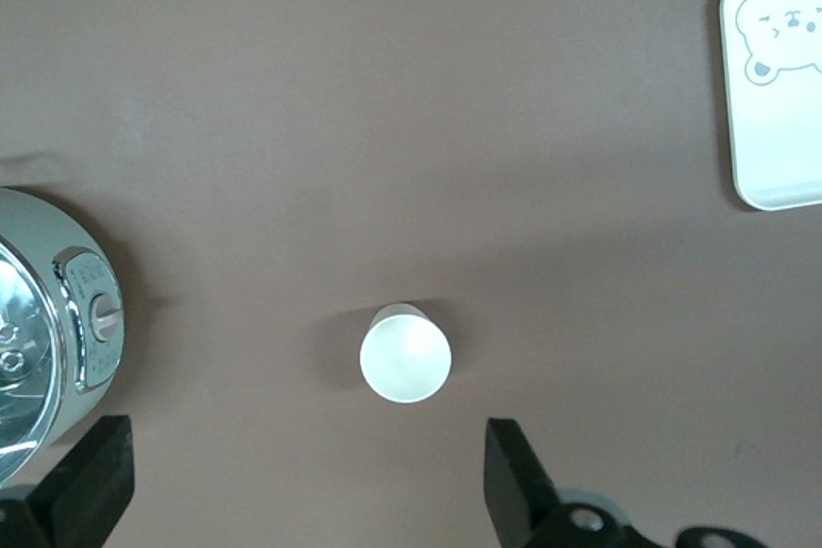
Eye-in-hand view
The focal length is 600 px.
**Along the line the hand is pointing, how far ahead of the fingertips does the white cup lie?**
Around 333 mm

**Do I correct left or right to get aligned with the white cup?**
Right

